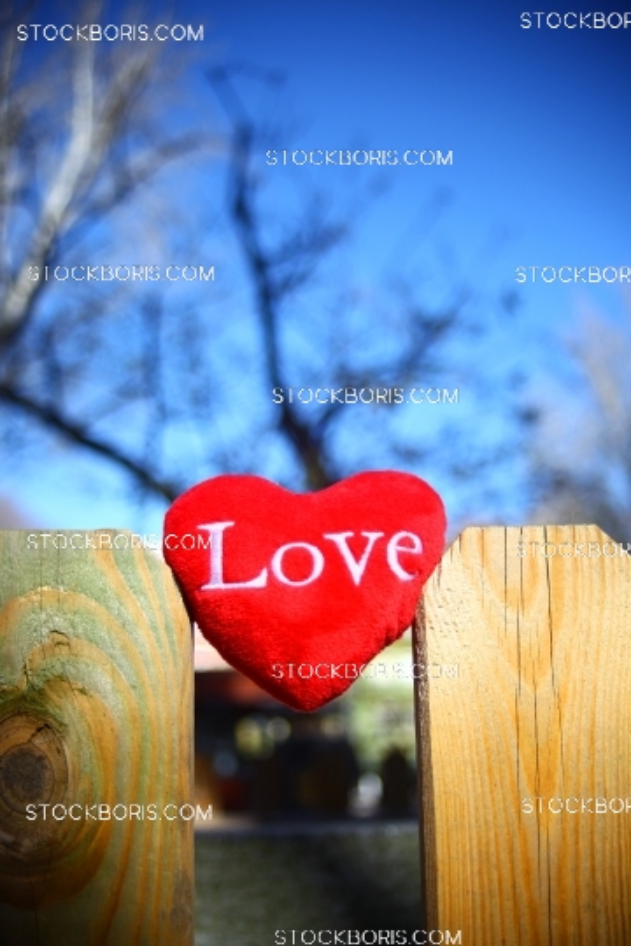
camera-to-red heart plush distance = 56.7 cm.
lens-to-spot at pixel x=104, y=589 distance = 56.6 cm.
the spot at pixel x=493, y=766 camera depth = 56.0 cm.
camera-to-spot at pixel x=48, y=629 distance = 56.3 cm.
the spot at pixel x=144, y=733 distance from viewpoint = 55.7 cm.
